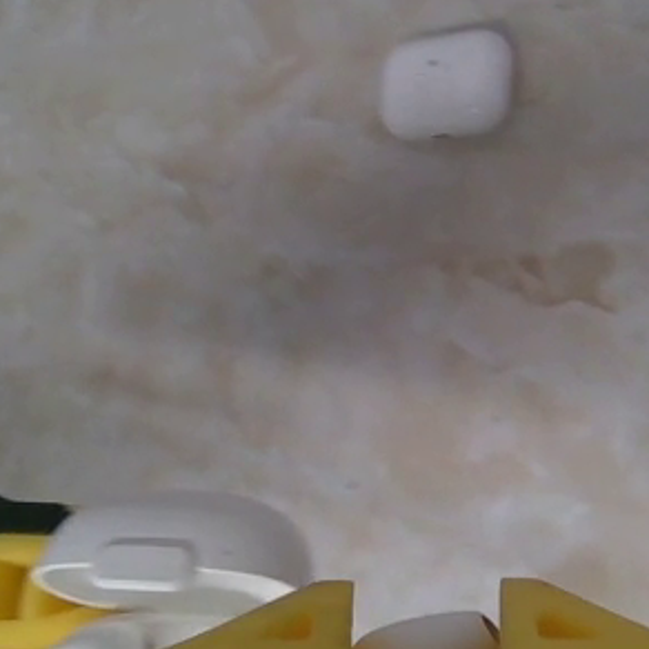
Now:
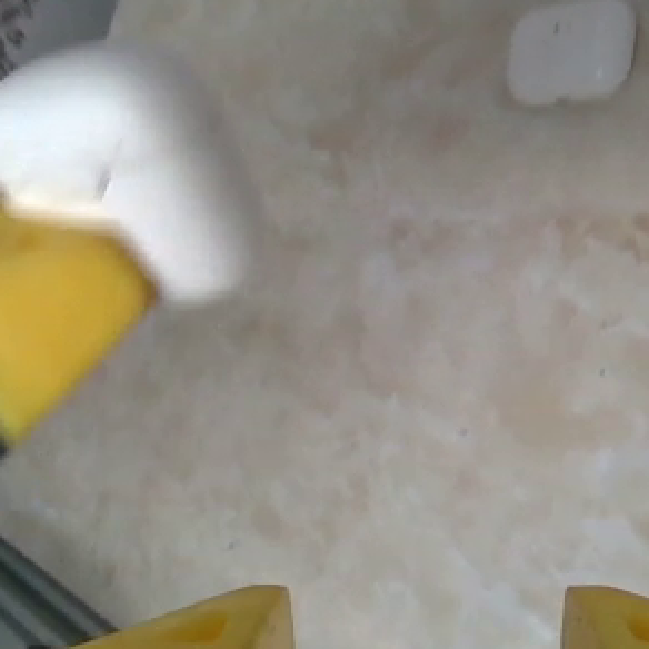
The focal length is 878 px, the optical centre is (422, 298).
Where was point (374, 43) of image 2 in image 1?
[230, 67]
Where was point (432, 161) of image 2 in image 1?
[301, 196]
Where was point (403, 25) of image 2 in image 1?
[261, 49]
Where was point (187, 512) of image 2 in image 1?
hidden
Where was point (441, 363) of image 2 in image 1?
[323, 412]
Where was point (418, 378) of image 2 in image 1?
[300, 429]
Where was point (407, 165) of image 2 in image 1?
[274, 200]
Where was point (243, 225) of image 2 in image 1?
moved
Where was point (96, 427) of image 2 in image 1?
out of view
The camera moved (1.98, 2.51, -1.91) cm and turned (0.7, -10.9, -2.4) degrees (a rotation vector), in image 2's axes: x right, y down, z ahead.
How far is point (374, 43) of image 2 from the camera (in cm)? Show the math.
Same point in image 1: (230, 67)
Lens distortion: small
With the camera's turn undone = (230, 67) rotated by (-0.7, 10.9, 2.4) degrees = (410, 79)
Shift in x = 410 − 374 = 36 px
Pixels from centre = 410 − 422 = -12 px
Depth = (focal length × move right − pixels from centre × move ahead) ÷ shift = (878 × 1.98 − (-12) × (-1.91)) ÷ 36 = (1738.44 − 22.92) ÷ 36 = 1715.52 ÷ 36 = 47.7 cm
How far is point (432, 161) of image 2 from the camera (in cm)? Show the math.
Same point in image 1: (301, 196)
Lens distortion: small
With the camera's turn undone = (301, 196) rotated by (-0.7, 10.9, 2.4) degrees = (473, 206)
Shift in y = 206 − 161 = 45 px
Pixels from centre = 206 − 298 = -92 px
Depth = (focal length × move down − pixels from centre × move ahead) ÷ shift = (878 × 2.51 − (-92) × (-1.91)) ÷ 45 = (2203.78 − 175.72) ÷ 45 = 2028.06 ÷ 45 = 45.1 cm
